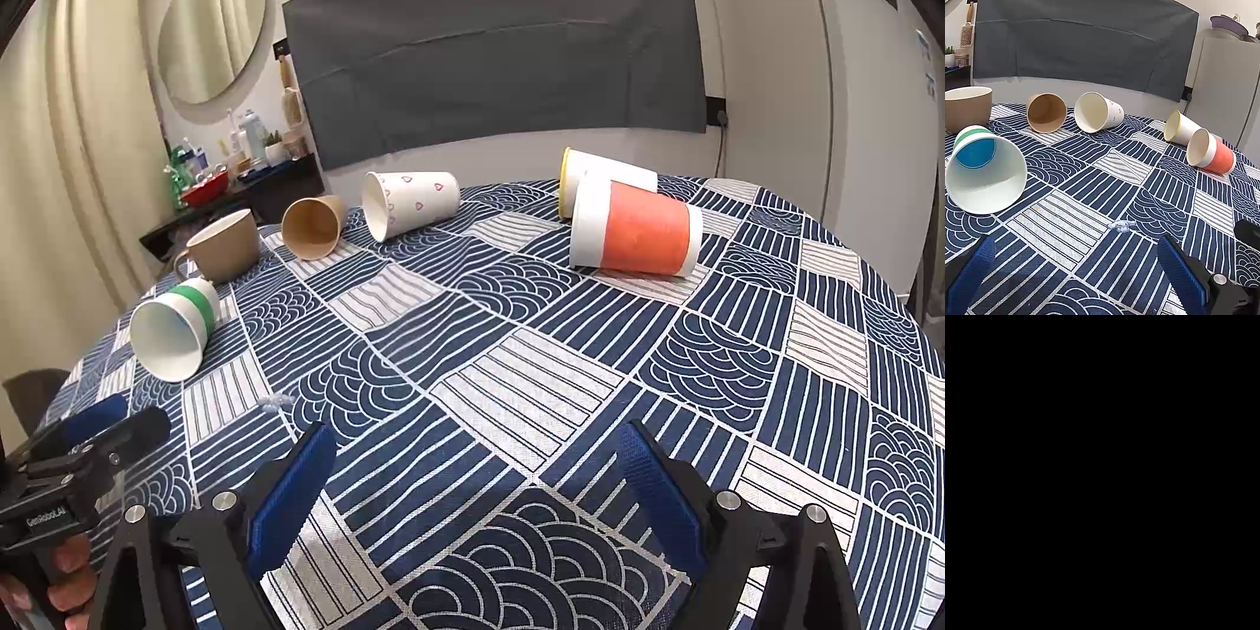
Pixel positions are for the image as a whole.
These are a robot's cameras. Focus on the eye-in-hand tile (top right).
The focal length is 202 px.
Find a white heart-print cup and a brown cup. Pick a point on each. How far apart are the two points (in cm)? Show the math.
White heart-print cup: at (1097, 112), depth ≈ 35.2 cm
Brown cup: at (1046, 112), depth ≈ 35.5 cm
Offset across the image ≈ 9.4 cm
Depth offset = 35.5 - 35.2 = 0.3 cm
Total distance = √(offset across the image² + depth offset²) = √(9.4² + 0.3²) = 9.4 cm
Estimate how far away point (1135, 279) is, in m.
0.14
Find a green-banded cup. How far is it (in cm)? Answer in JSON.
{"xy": [986, 170], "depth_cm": 21.8}
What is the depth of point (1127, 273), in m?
0.15
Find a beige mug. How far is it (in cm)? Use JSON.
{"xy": [966, 108], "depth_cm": 26.3}
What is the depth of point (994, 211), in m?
0.18
